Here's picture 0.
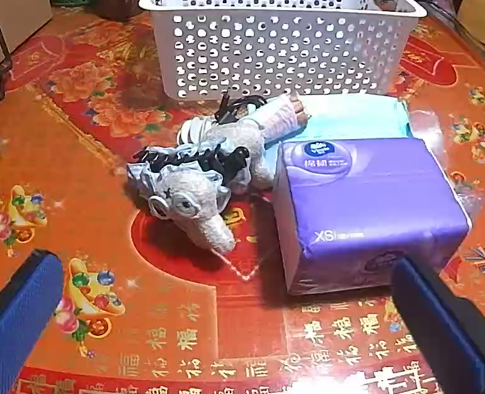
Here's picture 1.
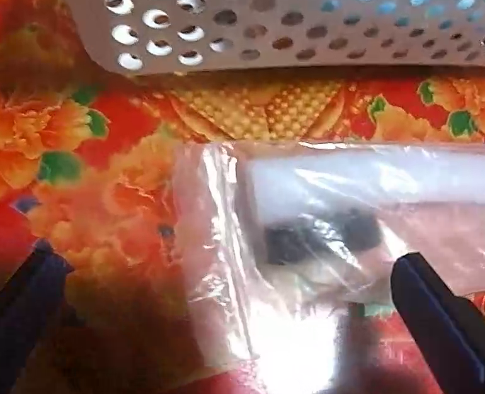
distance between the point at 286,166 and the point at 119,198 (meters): 0.06
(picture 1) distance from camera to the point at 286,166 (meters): 0.13
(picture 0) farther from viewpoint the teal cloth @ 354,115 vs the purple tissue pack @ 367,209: teal cloth
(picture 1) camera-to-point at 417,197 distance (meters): 0.13
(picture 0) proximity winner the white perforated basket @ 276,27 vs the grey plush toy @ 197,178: grey plush toy
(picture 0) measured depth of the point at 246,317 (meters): 0.27
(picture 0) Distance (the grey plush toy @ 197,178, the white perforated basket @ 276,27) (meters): 0.18
